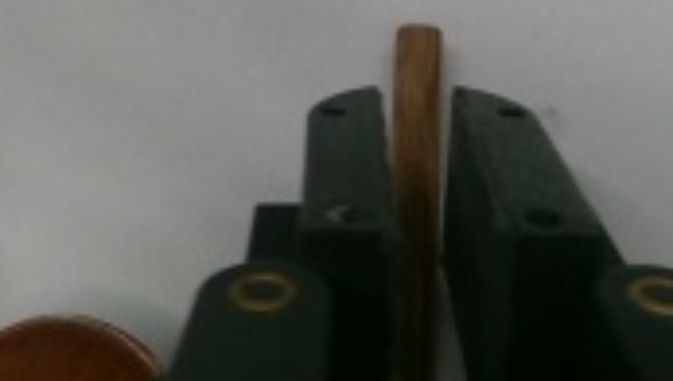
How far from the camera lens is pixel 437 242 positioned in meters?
0.10

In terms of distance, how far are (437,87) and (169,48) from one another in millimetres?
43

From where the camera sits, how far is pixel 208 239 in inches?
4.67

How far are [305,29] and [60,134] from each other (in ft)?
0.13

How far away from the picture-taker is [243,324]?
0.215 feet

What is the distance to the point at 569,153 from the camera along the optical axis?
124mm

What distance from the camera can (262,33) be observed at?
0.13 meters

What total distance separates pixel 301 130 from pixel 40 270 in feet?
0.13

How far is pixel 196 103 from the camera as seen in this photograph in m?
0.12

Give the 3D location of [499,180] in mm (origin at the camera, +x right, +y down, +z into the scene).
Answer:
(15, -1, 80)

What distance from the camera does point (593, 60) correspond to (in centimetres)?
12.9

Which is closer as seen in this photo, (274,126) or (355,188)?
(355,188)

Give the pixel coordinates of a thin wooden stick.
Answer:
[410, 270]

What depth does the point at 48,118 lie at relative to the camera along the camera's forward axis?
0.405 ft

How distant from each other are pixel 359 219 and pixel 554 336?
19 millimetres

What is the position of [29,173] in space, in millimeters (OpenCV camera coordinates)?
(-44, -3, 121)

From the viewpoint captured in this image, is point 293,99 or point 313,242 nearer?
point 313,242
